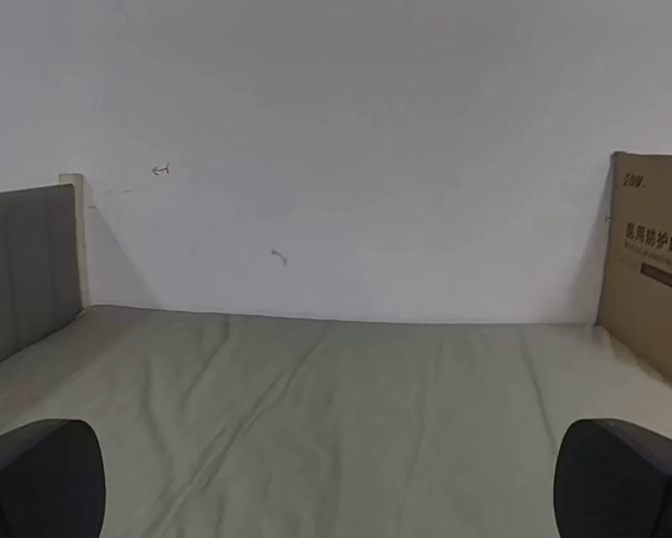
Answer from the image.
pixel (107, 215) compared to pixel (211, 384), nearer - pixel (211, 384)
depth to pixel (343, 112) - 1.120 m
pixel (123, 312) depth - 1.199 m
